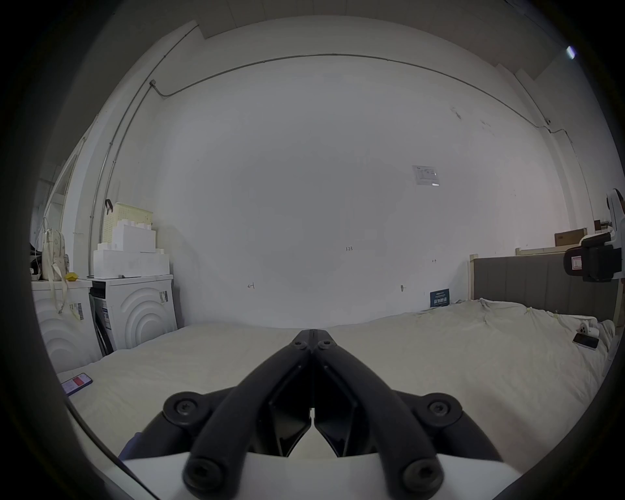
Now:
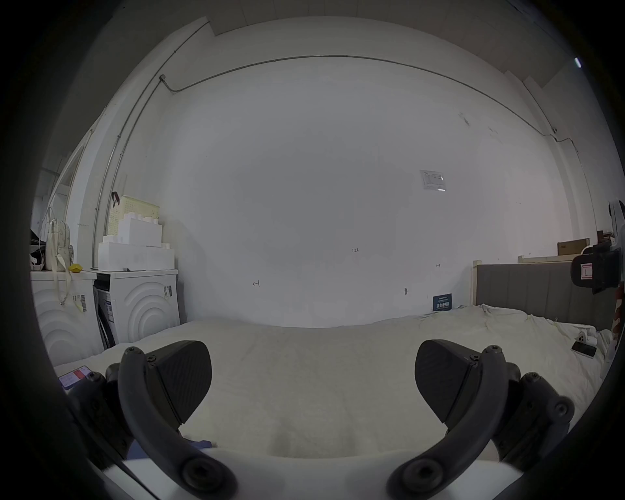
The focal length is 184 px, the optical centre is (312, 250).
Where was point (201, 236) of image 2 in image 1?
[195, 240]
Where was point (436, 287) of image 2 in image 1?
[432, 283]
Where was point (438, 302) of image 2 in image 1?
[436, 298]
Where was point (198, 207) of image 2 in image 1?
[191, 212]
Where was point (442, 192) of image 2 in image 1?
[435, 187]
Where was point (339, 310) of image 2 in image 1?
[335, 310]
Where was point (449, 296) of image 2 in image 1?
[446, 291]
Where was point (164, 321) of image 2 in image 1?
[161, 326]
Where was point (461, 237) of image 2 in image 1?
[456, 231]
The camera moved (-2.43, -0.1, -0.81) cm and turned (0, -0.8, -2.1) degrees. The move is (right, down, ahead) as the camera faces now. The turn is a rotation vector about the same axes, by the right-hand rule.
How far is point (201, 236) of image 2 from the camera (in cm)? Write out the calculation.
In image 1: (195, 240)
Lens distortion: too large to triangulate
Estimated depth: about 121.1 cm
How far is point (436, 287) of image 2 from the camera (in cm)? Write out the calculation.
In image 1: (432, 283)
Lens distortion: too large to triangulate
Estimated depth: about 109.8 cm
